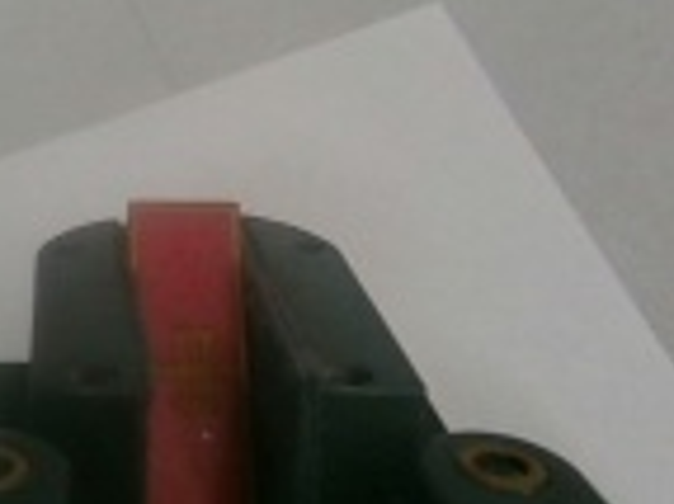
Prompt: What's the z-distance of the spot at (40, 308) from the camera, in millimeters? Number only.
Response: 87

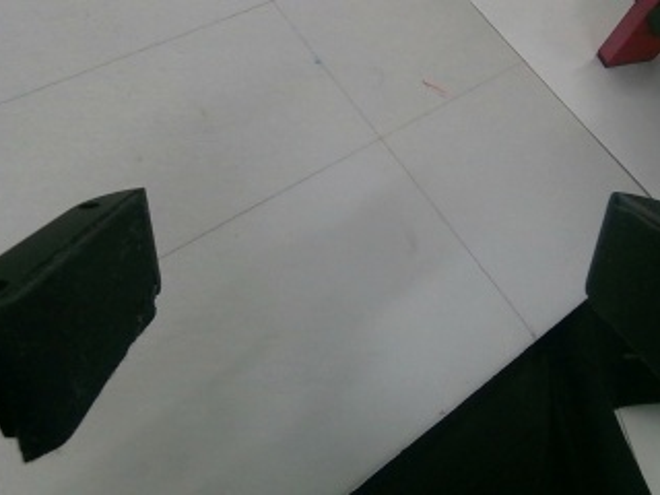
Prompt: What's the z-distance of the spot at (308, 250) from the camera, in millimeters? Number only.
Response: 177

